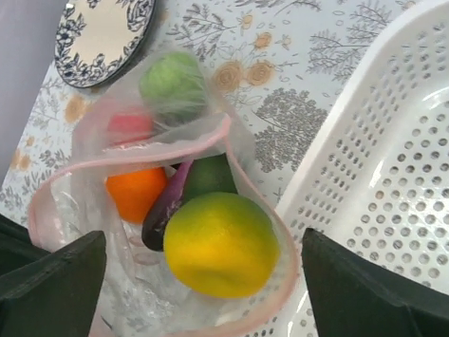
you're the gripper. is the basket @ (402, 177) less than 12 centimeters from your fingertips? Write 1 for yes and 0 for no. 0
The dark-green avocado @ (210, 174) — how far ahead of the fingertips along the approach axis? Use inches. 5.8 inches
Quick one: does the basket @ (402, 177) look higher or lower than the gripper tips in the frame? higher
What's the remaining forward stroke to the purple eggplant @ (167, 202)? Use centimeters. 15.2 centimeters
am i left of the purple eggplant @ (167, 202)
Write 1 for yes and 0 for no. 0
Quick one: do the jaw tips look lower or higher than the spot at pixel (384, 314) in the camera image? higher
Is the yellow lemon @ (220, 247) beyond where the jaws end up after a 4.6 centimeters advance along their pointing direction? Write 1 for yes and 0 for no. 0
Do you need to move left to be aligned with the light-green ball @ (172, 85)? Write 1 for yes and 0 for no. 1
